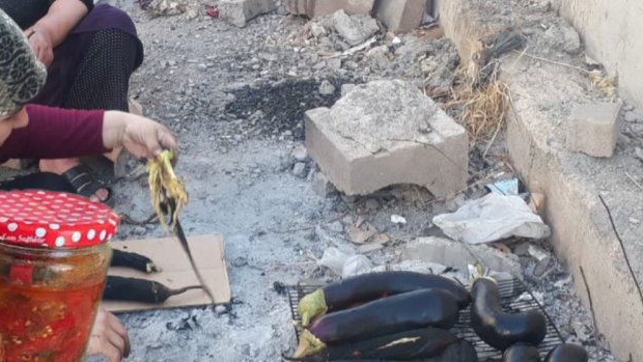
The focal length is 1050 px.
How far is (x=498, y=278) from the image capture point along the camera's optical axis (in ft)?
12.2

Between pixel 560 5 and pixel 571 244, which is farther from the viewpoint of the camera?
pixel 560 5

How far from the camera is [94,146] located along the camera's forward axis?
10.2ft

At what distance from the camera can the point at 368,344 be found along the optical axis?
10.5ft

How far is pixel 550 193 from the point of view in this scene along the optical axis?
412cm

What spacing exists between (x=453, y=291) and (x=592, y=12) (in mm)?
1927

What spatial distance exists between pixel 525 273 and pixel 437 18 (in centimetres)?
238

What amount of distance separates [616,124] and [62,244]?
2.70 metres

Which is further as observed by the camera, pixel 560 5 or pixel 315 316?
pixel 560 5

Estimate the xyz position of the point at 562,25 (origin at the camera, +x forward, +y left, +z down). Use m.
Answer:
(5.02, -1.11, -0.73)

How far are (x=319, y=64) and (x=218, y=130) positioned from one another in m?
0.91

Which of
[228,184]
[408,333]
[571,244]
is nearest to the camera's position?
[408,333]

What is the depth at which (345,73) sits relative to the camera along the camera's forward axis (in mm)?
5600

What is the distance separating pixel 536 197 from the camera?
4224 mm

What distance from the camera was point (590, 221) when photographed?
3.69 m

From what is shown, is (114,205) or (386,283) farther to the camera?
(114,205)

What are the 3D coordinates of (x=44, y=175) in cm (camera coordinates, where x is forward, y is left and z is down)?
(403, 108, -2)

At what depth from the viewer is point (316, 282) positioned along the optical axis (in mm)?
3696

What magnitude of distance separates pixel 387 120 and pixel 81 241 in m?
2.68

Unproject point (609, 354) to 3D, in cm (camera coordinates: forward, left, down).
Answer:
(350, -91, 55)

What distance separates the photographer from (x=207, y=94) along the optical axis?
5428 millimetres

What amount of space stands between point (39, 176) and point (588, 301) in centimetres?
206

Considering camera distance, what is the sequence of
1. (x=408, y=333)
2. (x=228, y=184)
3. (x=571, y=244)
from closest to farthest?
(x=408, y=333) → (x=571, y=244) → (x=228, y=184)
